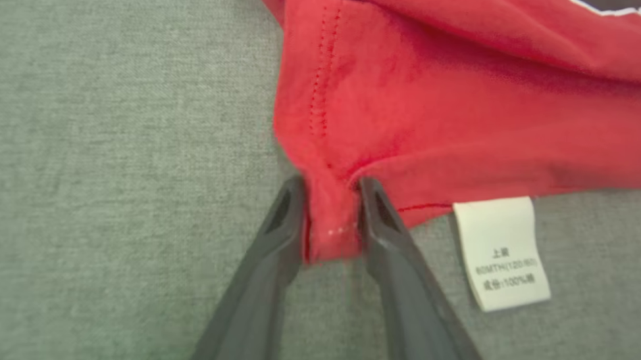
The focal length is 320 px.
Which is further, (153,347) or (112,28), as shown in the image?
(112,28)

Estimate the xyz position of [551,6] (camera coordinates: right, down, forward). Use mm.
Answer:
(96, -72, 126)

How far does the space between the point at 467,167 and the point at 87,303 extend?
11.9 centimetres

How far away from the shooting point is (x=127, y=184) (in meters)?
0.094

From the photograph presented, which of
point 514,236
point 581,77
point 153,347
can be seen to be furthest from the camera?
point 581,77

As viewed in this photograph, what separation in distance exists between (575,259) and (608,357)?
1.17 inches

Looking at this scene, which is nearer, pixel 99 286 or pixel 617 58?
pixel 99 286

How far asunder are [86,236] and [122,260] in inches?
0.50

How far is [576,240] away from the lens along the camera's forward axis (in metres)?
0.105

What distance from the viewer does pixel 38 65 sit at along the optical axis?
108 millimetres

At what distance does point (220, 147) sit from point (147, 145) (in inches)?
0.90

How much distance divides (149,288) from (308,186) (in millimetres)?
52

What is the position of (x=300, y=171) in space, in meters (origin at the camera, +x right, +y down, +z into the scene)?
(-0.006, -0.003, 0.100)

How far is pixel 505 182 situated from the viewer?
110mm

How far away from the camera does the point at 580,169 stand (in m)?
0.112

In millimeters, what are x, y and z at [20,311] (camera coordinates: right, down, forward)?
(-76, 34, 77)

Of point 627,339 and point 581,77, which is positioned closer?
point 627,339

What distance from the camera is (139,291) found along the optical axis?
0.083 meters

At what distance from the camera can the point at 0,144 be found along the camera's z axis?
9.4 centimetres

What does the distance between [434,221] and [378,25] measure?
71 millimetres

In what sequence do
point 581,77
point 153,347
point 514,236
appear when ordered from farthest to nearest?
point 581,77 → point 514,236 → point 153,347

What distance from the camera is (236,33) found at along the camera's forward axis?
126 mm

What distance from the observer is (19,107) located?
0.327 ft
